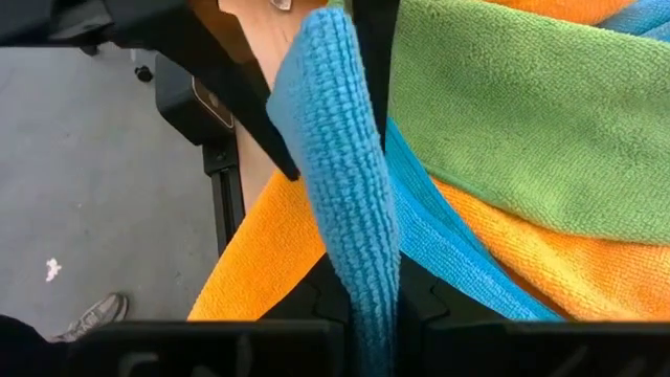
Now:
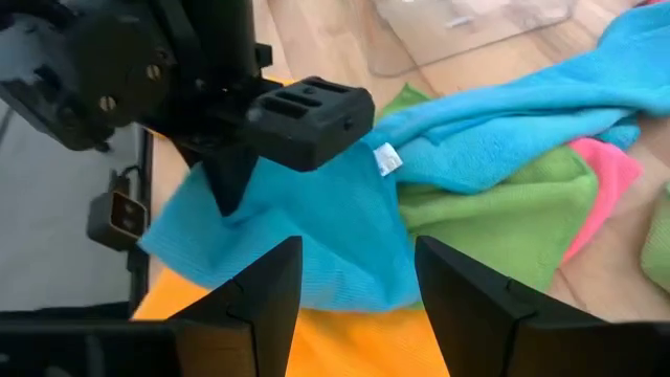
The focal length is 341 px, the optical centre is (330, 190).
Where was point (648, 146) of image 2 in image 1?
out of view
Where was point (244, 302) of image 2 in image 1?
on the gripper
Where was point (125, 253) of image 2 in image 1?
[200, 149]
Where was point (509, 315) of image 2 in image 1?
on the gripper
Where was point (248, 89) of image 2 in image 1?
out of view
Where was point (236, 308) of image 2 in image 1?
on the gripper
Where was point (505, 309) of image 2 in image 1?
on the gripper
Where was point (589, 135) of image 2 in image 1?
out of view
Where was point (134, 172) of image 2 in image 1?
hidden
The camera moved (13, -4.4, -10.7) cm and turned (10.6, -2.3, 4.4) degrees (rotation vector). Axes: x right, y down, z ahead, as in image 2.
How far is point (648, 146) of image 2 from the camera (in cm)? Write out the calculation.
In image 1: out of view, so can't triangulate
Depth ~ 26.8 cm
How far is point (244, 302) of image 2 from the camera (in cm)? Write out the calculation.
In image 1: it moves with the camera, so can't triangulate
Depth ~ 6.4 cm
